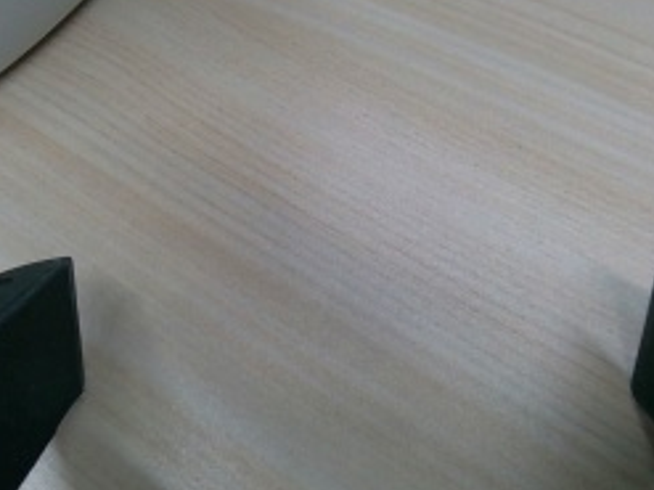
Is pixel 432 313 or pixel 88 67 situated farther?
pixel 88 67

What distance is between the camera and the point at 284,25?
14.2 cm

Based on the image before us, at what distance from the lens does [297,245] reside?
0.119m

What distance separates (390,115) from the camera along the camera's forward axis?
0.132m

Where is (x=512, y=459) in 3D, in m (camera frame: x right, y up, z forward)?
(0.032, -0.038, 0.103)

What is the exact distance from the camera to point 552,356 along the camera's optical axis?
0.361 feet

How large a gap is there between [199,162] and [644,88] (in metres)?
0.103

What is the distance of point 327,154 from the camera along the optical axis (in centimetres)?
12.7

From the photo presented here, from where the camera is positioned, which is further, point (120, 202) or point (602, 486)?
point (120, 202)

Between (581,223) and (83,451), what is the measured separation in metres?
0.107

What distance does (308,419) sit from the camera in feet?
0.344

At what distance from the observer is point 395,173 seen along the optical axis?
0.412ft

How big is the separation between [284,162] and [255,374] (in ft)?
0.152

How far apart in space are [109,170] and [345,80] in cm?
5.8

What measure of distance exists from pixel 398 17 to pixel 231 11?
0.042m

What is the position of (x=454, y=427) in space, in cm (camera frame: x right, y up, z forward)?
(2.3, -3.3, 10.5)

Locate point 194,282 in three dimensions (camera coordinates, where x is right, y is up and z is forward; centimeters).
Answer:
(-2.7, -0.7, 11.5)

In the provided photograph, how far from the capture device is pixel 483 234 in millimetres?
120

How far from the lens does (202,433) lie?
103mm

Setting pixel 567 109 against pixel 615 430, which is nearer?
pixel 615 430
